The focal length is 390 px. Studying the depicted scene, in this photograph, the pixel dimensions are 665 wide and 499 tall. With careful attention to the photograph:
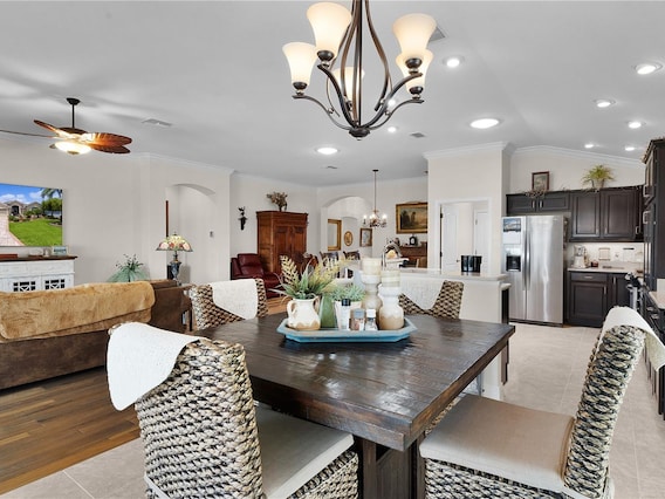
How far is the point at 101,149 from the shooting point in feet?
13.9

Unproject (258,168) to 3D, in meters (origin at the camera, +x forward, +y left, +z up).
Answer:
(7.70, 1.46, 1.61)

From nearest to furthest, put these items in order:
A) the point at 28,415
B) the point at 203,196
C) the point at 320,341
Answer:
the point at 320,341 < the point at 28,415 < the point at 203,196

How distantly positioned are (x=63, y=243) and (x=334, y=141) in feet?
14.1

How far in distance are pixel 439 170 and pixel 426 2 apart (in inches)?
160

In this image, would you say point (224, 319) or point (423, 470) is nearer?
point (423, 470)

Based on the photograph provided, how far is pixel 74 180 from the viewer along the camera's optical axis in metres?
6.03

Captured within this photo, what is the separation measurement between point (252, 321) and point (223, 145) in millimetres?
4371

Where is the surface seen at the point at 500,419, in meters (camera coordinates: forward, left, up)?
(1.53, -0.68, -0.69)

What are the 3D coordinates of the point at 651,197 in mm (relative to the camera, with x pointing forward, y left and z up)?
(3306, -2818, 460)

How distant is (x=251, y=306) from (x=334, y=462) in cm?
135

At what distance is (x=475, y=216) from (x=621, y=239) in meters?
2.17

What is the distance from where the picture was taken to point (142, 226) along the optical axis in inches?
265

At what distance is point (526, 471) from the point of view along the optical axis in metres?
1.24

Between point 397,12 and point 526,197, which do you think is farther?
point 526,197

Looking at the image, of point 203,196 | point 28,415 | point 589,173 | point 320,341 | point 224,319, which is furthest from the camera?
point 203,196

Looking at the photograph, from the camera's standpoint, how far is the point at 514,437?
1406mm

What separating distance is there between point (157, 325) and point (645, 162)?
16.7 ft

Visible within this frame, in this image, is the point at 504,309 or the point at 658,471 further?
the point at 504,309

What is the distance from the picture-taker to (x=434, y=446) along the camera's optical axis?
4.60ft

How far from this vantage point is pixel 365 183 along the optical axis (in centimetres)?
948

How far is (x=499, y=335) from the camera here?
6.09 ft

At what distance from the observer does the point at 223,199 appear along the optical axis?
777 cm
